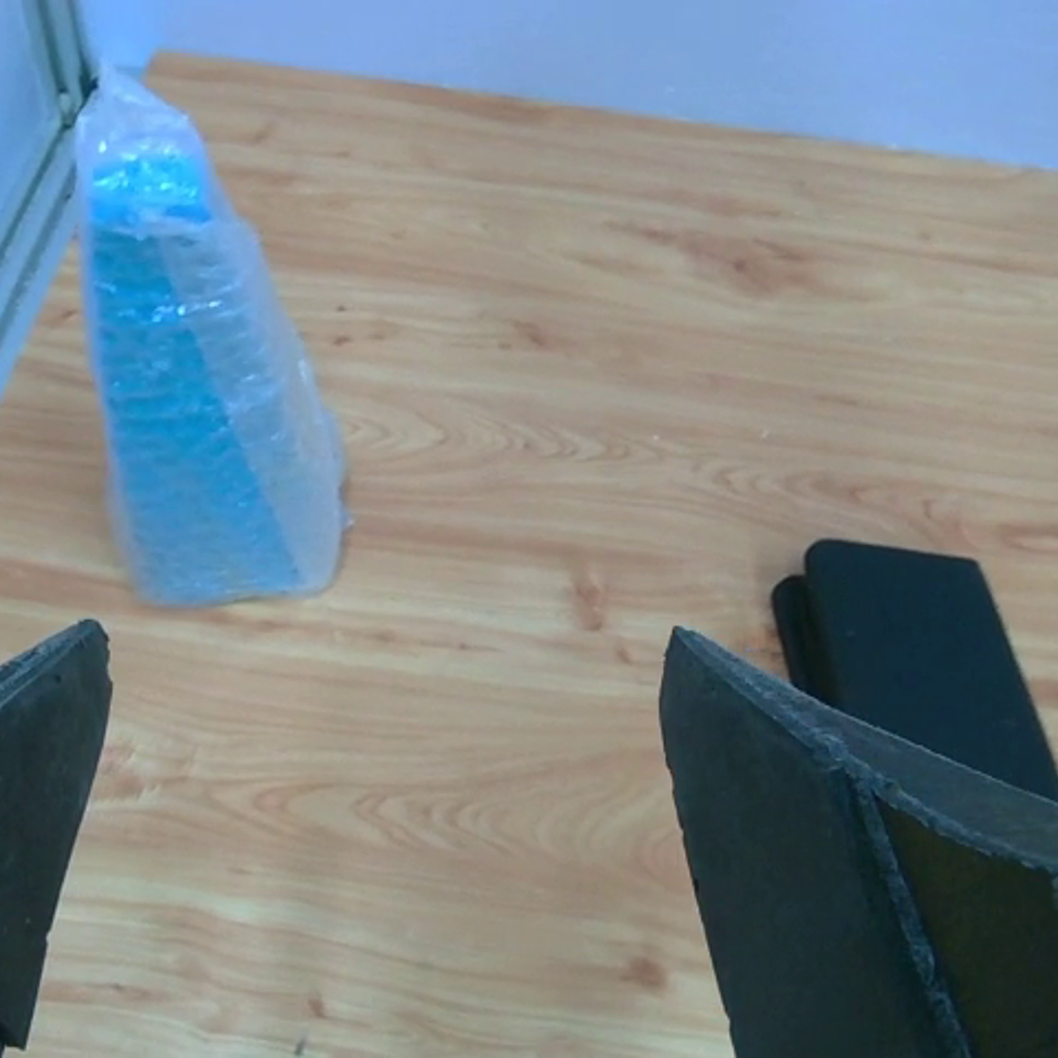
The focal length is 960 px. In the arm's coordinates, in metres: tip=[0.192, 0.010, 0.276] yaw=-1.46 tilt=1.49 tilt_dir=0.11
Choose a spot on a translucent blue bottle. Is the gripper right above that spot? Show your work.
Translucent blue bottle: pixel (199, 375)
Spot straight below the gripper: (350, 970)
Error right in the image ≈ -0.063 m
Error up in the image ≈ 0.175 m
Image right, in the arm's axes = (cos(yaw), sin(yaw)) = (cos(-1.46), sin(-1.46)) = (0.111, -0.994)
Image up, in the arm's axes = (-sin(yaw), cos(yaw)) = (0.994, 0.111)
Move = error right * image right + error up * image up = -0.063 * (0.111, -0.994) + 0.175 * (0.994, 0.111) = (0.167, 0.082) m
Goal = tip + move = (0.192, 0.010) + (0.167, 0.082) = (0.359, 0.092) m
Length of the move = sqrt(0.167^2 + 0.082^2) = 0.186 m
Lined up (within 0.02 m)? 0.186 >= 0.02, so no
